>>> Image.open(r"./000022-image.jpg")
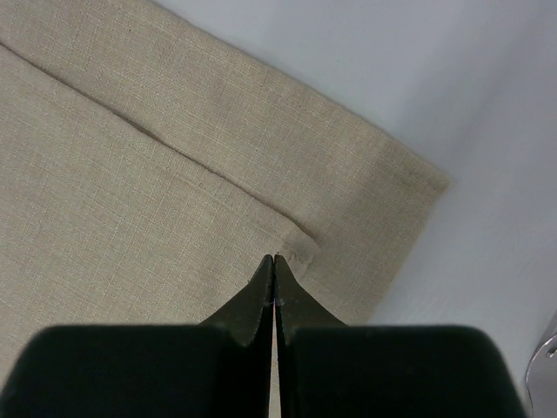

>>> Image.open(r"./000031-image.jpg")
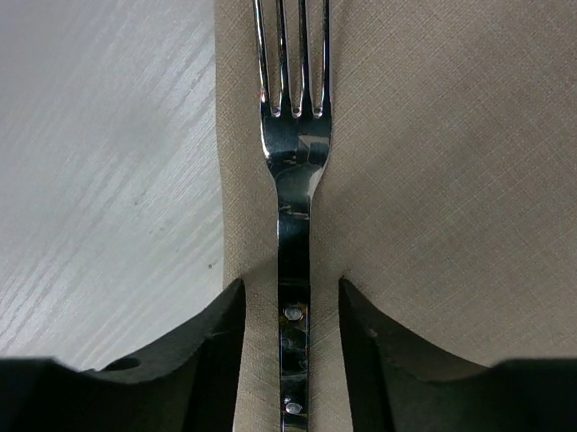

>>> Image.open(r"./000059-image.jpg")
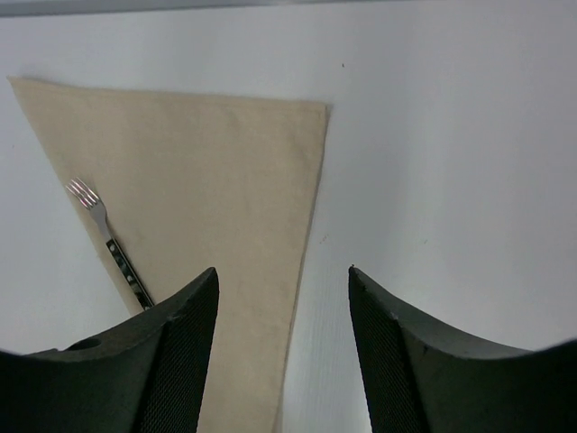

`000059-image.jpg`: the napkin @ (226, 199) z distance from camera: 43.2 centimetres.
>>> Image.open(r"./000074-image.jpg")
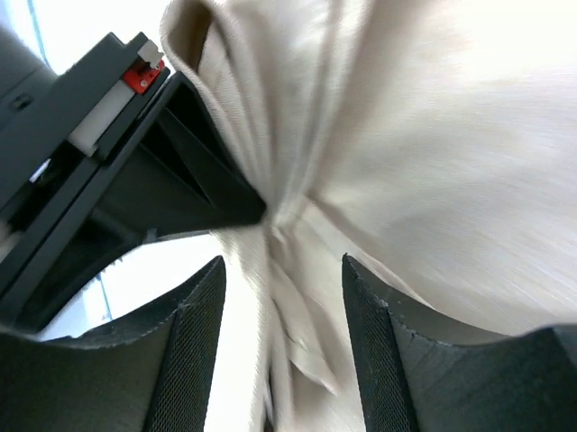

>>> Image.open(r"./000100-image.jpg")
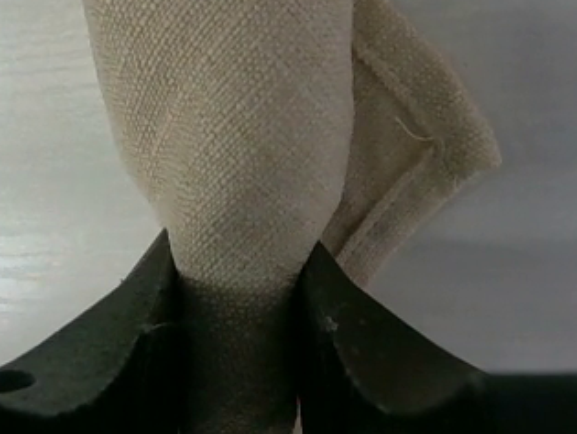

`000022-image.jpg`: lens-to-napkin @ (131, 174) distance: 16.3 centimetres.
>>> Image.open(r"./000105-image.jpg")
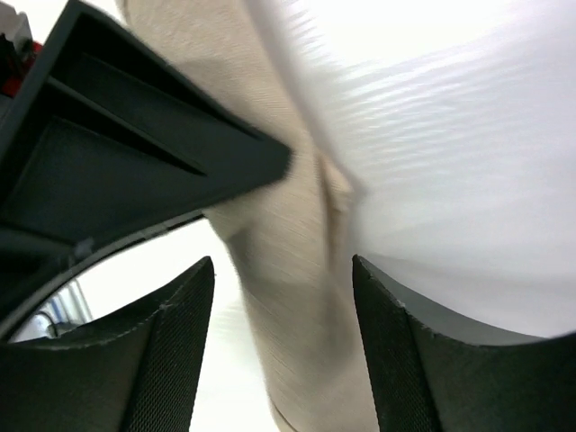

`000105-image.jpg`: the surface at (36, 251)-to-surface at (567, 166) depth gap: 2.9 centimetres.
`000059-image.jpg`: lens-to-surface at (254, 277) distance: 41.6 centimetres.
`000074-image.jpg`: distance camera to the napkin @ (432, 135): 13.0 centimetres.
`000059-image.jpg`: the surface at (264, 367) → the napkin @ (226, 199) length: 20.3 centimetres.
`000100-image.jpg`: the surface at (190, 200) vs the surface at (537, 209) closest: The surface at (190, 200).
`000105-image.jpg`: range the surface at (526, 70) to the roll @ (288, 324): 12.6 centimetres.
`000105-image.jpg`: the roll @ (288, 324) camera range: 15.4 centimetres.
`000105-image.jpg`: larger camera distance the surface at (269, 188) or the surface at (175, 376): The surface at (269, 188).
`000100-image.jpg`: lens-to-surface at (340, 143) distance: 11.5 centimetres.
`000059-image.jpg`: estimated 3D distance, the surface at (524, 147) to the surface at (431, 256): 14.5 centimetres.
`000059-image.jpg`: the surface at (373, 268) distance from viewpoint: 38.3 centimetres.
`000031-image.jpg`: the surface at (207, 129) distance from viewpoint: 13.9 centimetres.
